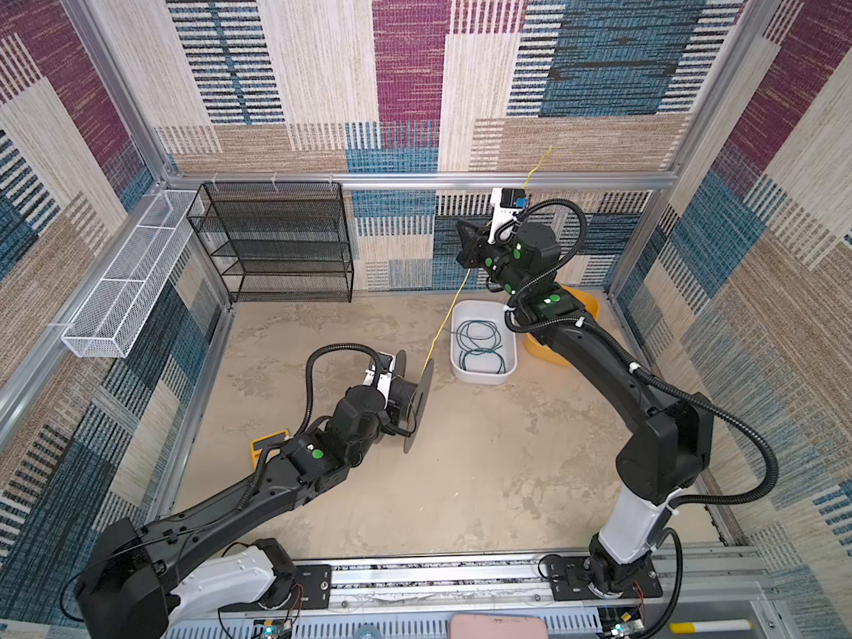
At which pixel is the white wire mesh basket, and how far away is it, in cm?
(113, 318), 71.8 cm
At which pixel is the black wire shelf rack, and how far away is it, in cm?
(269, 242), 112.3 cm
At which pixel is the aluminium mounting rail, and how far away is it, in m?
(394, 597), 0.730 m
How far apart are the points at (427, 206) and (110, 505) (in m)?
0.95
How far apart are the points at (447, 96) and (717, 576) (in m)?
1.08
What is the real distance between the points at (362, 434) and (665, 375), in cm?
86.9
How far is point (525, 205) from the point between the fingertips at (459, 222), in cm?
15.3
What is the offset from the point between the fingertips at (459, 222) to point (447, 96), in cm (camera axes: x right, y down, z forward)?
-1.7, -28.2, 7.3
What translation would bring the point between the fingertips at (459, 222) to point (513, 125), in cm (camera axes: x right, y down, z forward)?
13.8, -25.0, 13.0
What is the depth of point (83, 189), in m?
0.72
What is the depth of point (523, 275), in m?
0.63
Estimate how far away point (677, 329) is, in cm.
100.0
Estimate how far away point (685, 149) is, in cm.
92.6
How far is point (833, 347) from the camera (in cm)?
62.9
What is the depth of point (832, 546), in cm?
64.1
